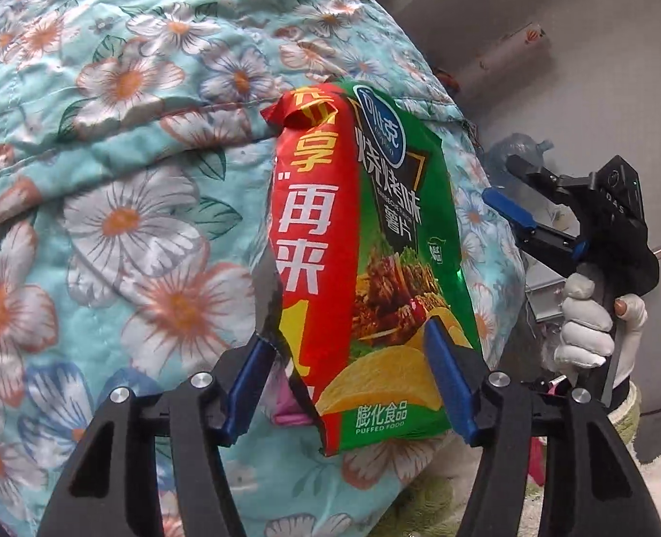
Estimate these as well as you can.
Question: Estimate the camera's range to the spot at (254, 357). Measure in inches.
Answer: 3.7 in

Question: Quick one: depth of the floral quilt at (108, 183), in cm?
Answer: 10.6 cm

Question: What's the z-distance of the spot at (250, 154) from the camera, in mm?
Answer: 155 mm

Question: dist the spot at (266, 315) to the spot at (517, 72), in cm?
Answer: 180.5 cm

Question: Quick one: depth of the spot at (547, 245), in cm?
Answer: 24.4 cm

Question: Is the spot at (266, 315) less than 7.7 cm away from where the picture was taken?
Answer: no

